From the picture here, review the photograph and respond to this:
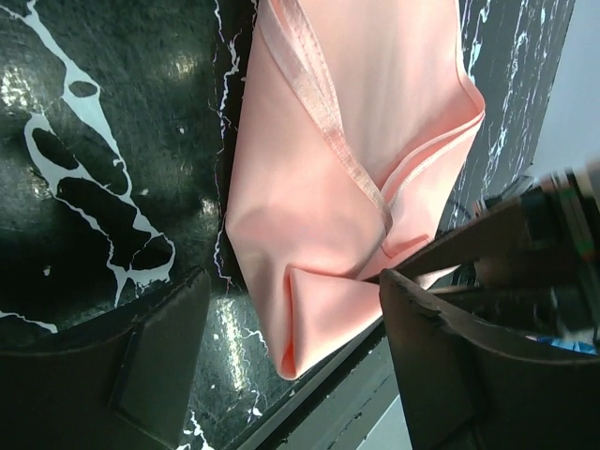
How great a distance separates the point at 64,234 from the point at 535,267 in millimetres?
183

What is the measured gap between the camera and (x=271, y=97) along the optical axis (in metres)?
0.145

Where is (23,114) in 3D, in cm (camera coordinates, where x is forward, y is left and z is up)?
(9.9, 7.6, 3.1)

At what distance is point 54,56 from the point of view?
0.100 m

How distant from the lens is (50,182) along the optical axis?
10.8 cm

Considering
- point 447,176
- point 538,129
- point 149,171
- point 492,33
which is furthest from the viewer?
point 538,129

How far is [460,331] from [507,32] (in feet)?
1.319

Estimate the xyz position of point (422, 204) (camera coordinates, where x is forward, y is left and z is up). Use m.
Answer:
(0.290, -0.096, 0.019)

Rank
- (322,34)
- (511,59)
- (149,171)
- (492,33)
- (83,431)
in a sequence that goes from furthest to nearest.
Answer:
1. (511,59)
2. (492,33)
3. (322,34)
4. (149,171)
5. (83,431)

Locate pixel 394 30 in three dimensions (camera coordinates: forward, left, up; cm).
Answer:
(21.2, -5.4, 11.6)

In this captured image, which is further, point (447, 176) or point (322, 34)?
point (447, 176)

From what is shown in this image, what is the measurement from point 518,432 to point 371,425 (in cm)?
36.9

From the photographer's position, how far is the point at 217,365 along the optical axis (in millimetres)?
186

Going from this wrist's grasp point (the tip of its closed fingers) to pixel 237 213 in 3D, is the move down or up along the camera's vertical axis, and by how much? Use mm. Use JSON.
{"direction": "up", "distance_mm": 26}

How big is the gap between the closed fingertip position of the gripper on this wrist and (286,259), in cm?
2.1

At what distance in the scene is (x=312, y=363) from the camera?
0.169 meters

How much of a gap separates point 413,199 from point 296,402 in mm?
173

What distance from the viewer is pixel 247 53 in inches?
5.76

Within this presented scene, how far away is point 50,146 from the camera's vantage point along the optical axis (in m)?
0.105

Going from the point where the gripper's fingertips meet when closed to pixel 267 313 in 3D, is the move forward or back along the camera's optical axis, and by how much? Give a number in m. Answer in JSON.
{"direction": "forward", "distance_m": 0.019}

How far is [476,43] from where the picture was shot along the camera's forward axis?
1.041 feet

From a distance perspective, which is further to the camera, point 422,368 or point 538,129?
point 538,129

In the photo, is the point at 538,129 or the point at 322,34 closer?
the point at 322,34

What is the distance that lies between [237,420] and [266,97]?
0.180 metres

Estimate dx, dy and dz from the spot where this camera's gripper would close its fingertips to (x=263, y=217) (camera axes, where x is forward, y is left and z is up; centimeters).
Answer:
(1.4, 1.5, 2.4)

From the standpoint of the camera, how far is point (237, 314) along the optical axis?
0.613 feet

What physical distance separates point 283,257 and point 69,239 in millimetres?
85
